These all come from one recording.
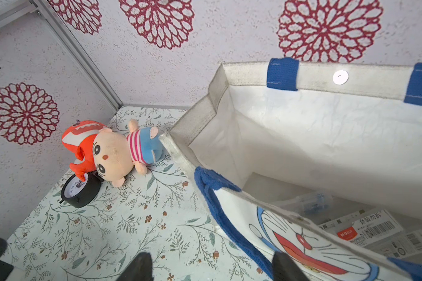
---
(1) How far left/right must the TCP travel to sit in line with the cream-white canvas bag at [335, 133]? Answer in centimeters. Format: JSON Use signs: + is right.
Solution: {"right_cm": 15}
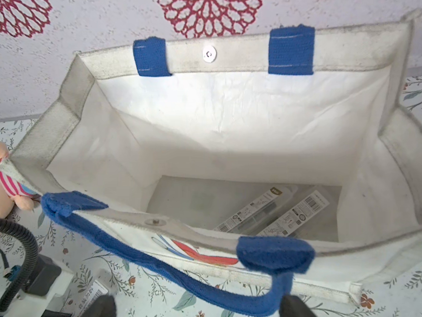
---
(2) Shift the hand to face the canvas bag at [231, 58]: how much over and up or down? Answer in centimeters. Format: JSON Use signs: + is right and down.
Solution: {"right_cm": 3, "down_cm": -7}
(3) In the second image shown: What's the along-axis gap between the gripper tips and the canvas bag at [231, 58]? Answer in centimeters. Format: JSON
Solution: {"result_cm": 20}
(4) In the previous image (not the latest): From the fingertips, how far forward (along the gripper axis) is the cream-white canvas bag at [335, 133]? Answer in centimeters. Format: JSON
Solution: {"result_cm": 17}
